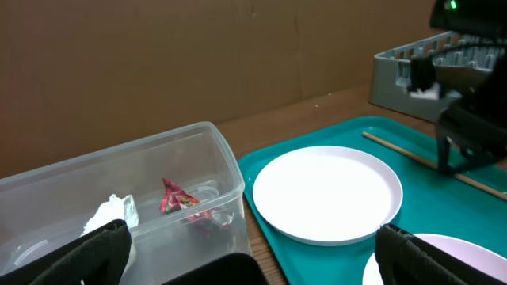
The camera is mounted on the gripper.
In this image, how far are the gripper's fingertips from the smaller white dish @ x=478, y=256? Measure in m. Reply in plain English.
Right now, the smaller white dish @ x=478, y=256 is 0.209 m from the gripper tips.
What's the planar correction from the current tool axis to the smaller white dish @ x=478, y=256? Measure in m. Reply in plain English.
The in-plane displacement from the gripper axis to the smaller white dish @ x=478, y=256 amounts to 0.174 m right and 0.094 m down.
